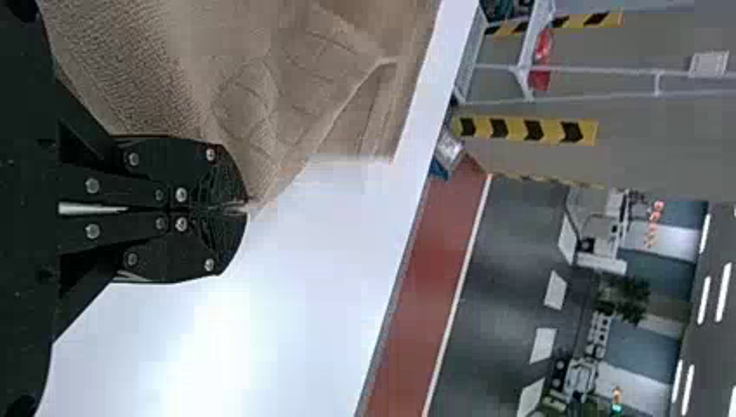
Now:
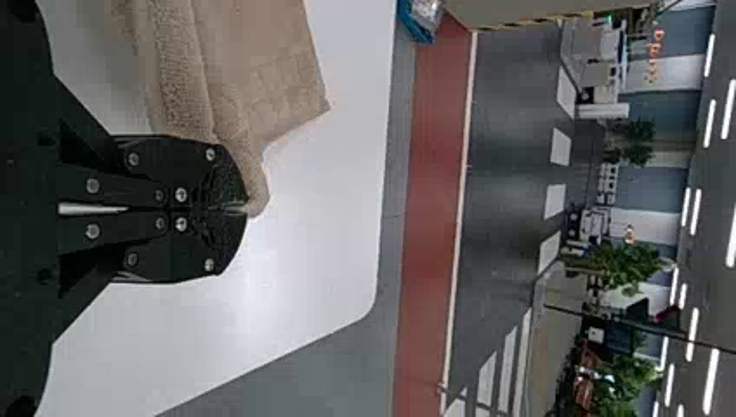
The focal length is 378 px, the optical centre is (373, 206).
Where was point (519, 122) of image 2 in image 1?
[519, 261]
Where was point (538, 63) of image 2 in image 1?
[545, 207]
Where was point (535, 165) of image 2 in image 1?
[528, 305]
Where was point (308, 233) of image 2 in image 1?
out of view
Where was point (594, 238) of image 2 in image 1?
[578, 395]
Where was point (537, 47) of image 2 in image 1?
[545, 193]
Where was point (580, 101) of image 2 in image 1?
[580, 249]
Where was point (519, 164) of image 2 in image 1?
[512, 302]
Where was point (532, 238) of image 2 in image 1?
[514, 381]
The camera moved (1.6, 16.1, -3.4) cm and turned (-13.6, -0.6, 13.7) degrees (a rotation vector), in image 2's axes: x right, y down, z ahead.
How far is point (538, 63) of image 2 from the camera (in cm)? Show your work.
Match in image 1: (545, 207)
Lens distortion: small
With the camera's turn undone = (545, 207) rotated by (13.6, 0.6, -13.7) degrees = (541, 72)
Parallax in y = 72 - 63 = 9 px, too small to triangulate
Depth by eye ≈ 480.1 cm
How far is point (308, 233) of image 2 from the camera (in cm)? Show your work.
Match in image 1: out of view, so can't triangulate
Depth by eye ≈ 45.0 cm
